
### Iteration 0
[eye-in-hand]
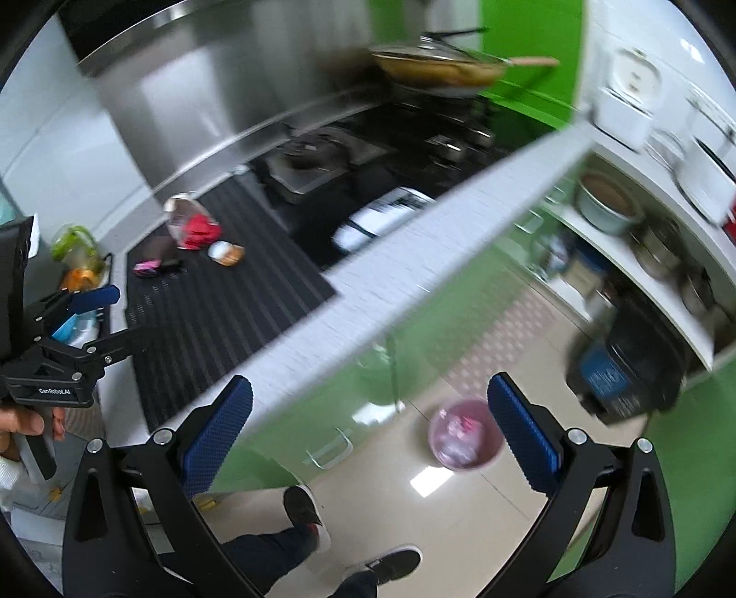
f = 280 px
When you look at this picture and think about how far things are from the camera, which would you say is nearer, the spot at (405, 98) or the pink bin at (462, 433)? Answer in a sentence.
The spot at (405, 98) is closest.

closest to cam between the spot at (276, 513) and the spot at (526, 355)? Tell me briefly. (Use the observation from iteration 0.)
Should be the spot at (276, 513).

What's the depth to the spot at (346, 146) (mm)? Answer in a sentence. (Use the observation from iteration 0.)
The camera is 401 millimeters from the spot at (346, 146).


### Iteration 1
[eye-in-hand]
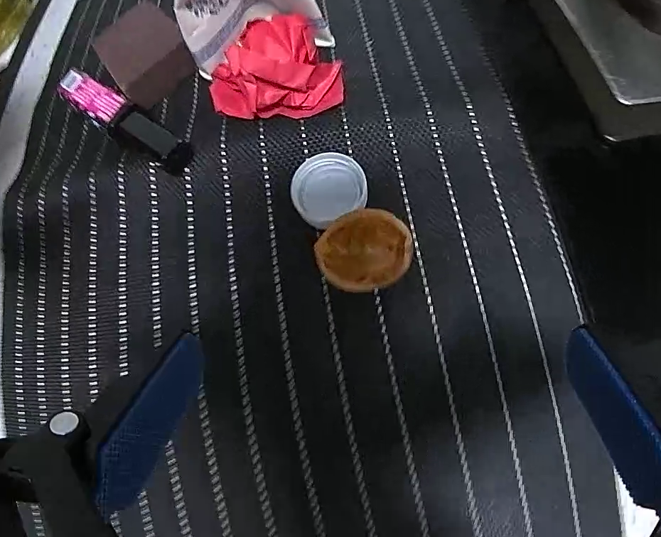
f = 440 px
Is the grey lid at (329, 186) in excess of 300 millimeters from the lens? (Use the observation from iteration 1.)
No

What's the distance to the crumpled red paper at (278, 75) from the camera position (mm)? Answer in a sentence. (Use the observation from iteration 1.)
That's 175 millimeters.

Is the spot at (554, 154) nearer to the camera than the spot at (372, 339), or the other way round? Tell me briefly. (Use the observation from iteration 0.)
Going with the spot at (372, 339).

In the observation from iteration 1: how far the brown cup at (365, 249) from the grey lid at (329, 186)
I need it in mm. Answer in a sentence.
My estimate is 32 millimeters.

